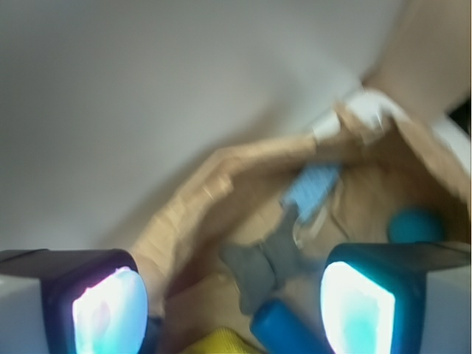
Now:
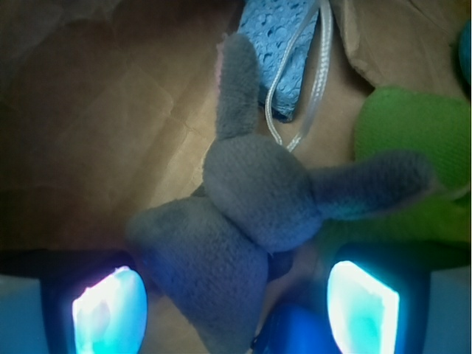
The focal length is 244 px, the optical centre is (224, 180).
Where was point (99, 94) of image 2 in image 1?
[231, 192]
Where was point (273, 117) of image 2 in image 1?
[296, 224]
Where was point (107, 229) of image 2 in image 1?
[208, 244]
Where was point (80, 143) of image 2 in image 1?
[217, 208]
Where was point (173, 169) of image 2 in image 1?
[245, 229]
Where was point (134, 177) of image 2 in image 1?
[228, 226]
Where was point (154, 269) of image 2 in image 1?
[236, 268]
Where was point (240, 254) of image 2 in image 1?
[268, 273]
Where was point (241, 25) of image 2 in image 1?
[295, 187]
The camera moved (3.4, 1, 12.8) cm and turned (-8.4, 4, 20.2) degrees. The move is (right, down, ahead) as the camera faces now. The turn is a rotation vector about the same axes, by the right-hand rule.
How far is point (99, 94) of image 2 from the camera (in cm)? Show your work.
Match in image 1: (231, 192)
Lens distortion: small
With the camera's turn undone = (231, 192) rotated by (8.4, -4, -20.2) degrees = (212, 157)
Parallax in x = 212 - 99 = 113 px
Pixels from centre = 212 - 224 = -12 px
Depth = (focal length * move right - pixels from centre * move ahead) / parallax = (244 * 3.4 - (-12) * 12.8) / 113 = (829.6 - (-153.6)) / 113 = 983.2 / 113 = 8.7 cm
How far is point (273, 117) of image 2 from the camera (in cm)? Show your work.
Match in image 1: (296, 224)
Lens distortion: small
With the camera's turn undone = (296, 224) rotated by (8.4, -4, -20.2) degrees = (282, 164)
Parallax in y = 164 - 117 = 47 px
Pixels from centre = 164 - 180 = -16 px
Depth = (focal length * move down - pixels from centre * move ahead) / parallax = (244 * 1 - (-16) * 12.8) / 47 = (244 - (-204.8)) / 47 = 448.8 / 47 = 9.5 cm
